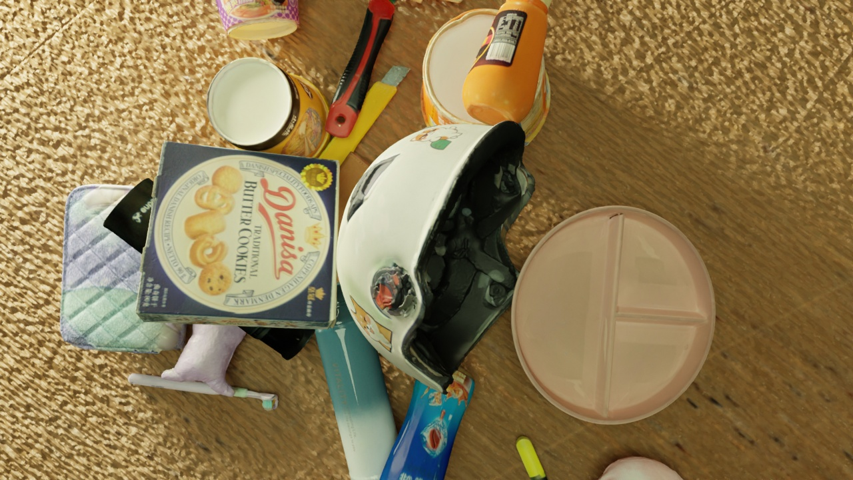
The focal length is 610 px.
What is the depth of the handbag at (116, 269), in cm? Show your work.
Edge pixels: (122, 185), (122, 351)
Physical span across the line of sight ≈ 19.5 cm
Span in pixels = 351 − 185 = 166 px
Depth = focal length × physical span ÷ span in pixels = 610 × 19.5 ÷ 166 = 71.7 cm
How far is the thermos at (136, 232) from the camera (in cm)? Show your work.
Edge pixels: (122, 198), (294, 356)
Physical span across the line of sight ≈ 26.0 cm
Span in pixels = √((294 − 122)² + (356 − 198)²) = 234 px
Depth = focal length × physical span ÷ span in pixels = 610 × 26.0 ÷ 234 = 67.8 cm
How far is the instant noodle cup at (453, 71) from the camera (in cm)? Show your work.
Edge pixels: (451, 19), (528, 143)
Physical span across the line of sight ≈ 15.7 cm
Span in pixels = √((528 − 451)² + (143 − 19)²) = 146 px
Depth = focal length × physical span ÷ span in pixels = 610 × 15.7 ÷ 146 = 65.6 cm
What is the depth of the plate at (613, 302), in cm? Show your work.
Edge pixels: (613, 206), (613, 425)
Physical span across the line of sight ≈ 23.3 cm
Span in pixels = 425 − 206 = 219 px
Depth = focal length × physical span ÷ span in pixels = 610 × 23.3 ÷ 219 = 64.9 cm
